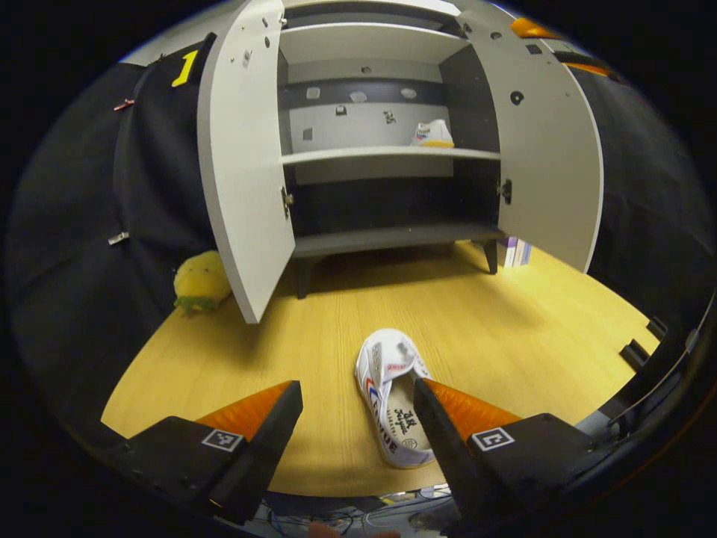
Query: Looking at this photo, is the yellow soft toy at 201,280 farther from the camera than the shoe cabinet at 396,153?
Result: yes
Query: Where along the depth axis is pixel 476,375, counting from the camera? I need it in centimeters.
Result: 28.0 cm
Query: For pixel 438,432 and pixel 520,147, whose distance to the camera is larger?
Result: pixel 520,147
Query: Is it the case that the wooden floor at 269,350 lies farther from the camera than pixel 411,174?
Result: no
